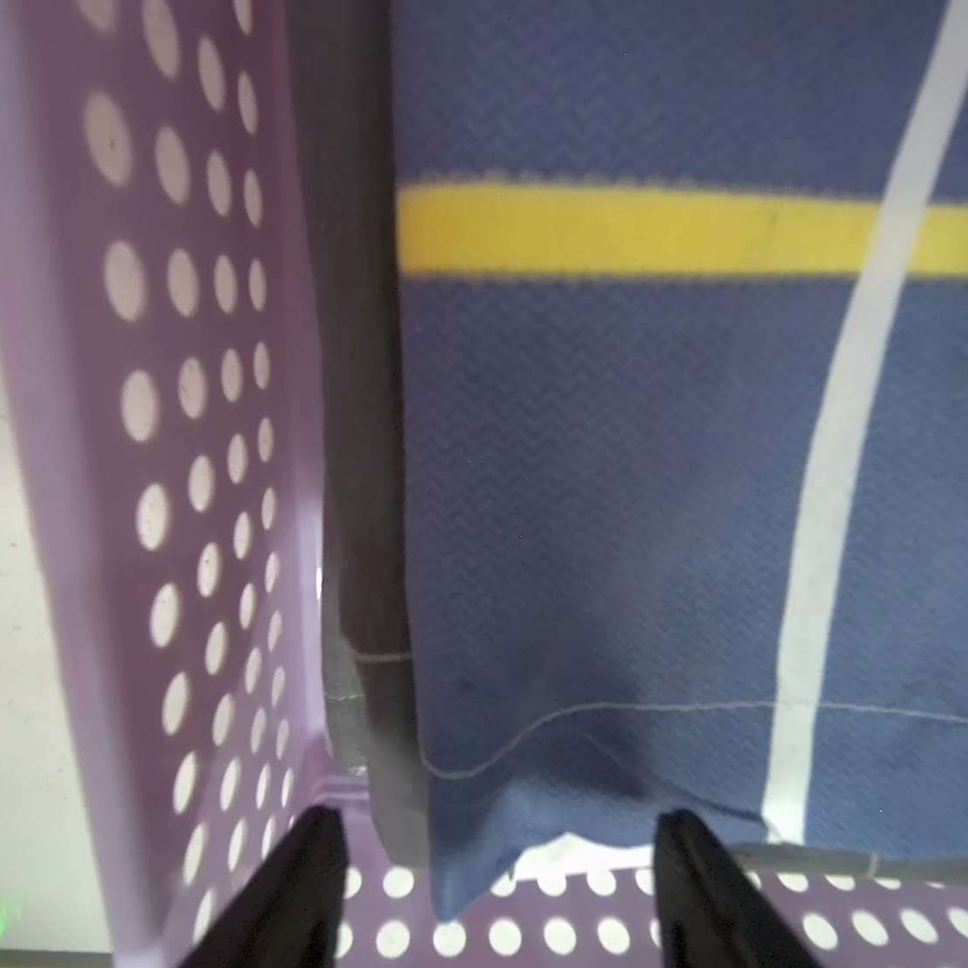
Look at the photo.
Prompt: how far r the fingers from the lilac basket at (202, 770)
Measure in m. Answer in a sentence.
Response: The lilac basket at (202, 770) sits 0.053 m from the gripper's fingertips.

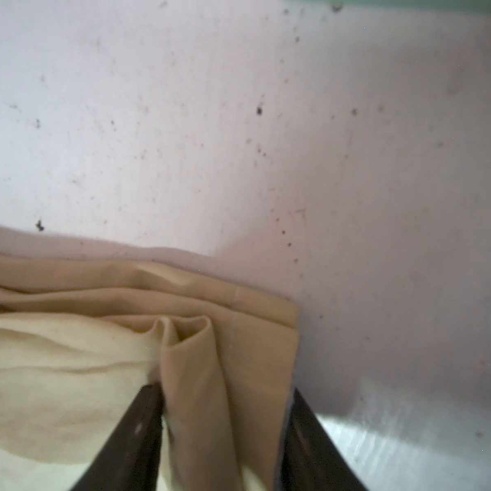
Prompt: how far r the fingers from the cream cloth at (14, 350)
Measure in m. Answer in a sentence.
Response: The cream cloth at (14, 350) sits 0.077 m from the gripper's fingertips.

